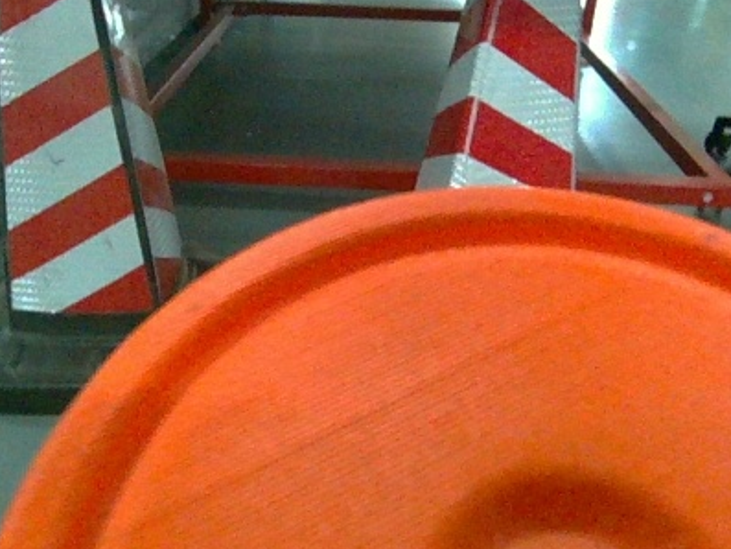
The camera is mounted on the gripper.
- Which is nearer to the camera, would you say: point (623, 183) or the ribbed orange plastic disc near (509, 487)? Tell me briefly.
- It looks like the ribbed orange plastic disc near (509, 487) is nearer.
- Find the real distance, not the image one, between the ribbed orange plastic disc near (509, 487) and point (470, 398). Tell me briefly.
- It comes to 12mm.
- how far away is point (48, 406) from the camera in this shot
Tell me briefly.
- It's roughly 891mm from the lens.
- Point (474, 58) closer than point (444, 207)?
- no
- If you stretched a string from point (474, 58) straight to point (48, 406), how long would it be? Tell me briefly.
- Estimated: 658mm.
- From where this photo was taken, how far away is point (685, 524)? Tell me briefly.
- That's 83mm.
